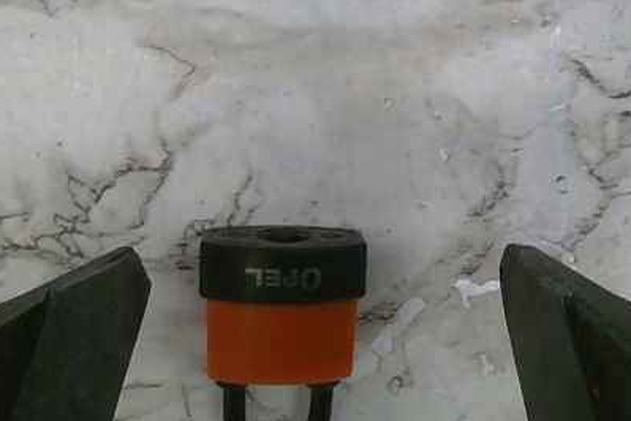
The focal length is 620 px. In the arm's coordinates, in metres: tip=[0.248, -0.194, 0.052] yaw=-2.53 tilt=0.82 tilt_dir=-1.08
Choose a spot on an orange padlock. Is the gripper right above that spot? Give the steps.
Orange padlock: at (280, 334)
Where the gripper would land: (316, 247)
Error right in the picture ≈ -0.010 m
Error up in the picture ≈ -0.025 m
Picture right, in the arm's axes = (cos(yaw), sin(yaw)) = (cos(-2.53), sin(-2.53)) = (-0.819, -0.574)
Picture up, in the arm's axes = (-sin(yaw), cos(yaw)) = (0.574, -0.819)
Move = error right × picture right + error up × picture up = -0.010 × (-0.819, -0.574) + (-0.025) × (0.574, -0.819) = (-0.006, 0.026) m
Goal = tip + move = (0.248, -0.194) + (-0.006, 0.026) = (0.242, -0.168) m
Length of the move = √((-0.006)² + 0.026²) = 0.027 m
Lined up (within 0.02 m)? 0.027 ≥ 0.02, so no
